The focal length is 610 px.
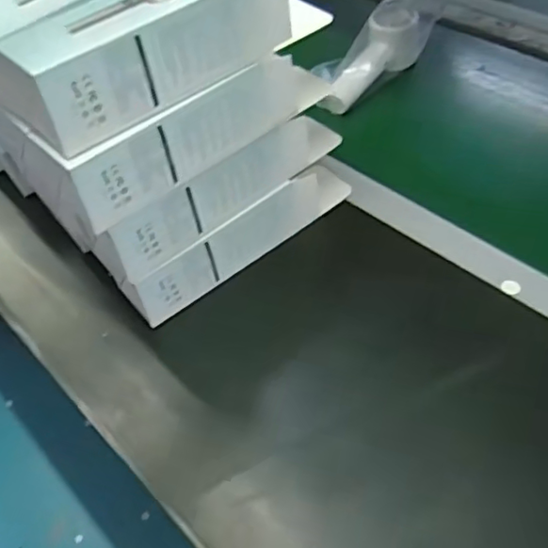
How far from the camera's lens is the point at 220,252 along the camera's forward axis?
518 mm

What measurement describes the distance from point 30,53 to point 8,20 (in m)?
0.06

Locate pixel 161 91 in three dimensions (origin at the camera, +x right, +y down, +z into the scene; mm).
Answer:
(-74, -120, 400)

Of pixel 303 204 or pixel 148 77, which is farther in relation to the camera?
pixel 303 204

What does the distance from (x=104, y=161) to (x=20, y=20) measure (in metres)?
0.10

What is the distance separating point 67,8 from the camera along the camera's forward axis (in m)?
0.40

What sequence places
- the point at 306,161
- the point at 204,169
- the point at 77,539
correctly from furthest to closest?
the point at 77,539 > the point at 306,161 > the point at 204,169

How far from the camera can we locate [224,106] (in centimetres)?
43.8

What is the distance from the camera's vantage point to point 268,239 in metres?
0.56

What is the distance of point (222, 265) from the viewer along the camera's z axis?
1.727 feet

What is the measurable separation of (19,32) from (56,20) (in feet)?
0.08

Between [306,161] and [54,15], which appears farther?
[306,161]

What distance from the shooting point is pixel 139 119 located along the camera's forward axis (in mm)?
398

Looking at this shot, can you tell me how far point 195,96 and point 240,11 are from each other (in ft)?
0.21

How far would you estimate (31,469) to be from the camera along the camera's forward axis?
4.087 feet

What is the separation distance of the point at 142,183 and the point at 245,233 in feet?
0.42

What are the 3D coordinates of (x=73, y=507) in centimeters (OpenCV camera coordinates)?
(-38.4, 44.8, 117.4)

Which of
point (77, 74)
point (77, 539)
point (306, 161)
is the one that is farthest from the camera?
point (77, 539)

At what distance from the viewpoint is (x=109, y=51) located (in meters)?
0.36

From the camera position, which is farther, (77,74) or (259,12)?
(259,12)

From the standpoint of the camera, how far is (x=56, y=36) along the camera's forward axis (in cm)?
36.7

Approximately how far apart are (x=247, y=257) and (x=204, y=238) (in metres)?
0.06

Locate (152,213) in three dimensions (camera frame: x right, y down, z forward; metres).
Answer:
(-0.089, -0.045, 0.445)
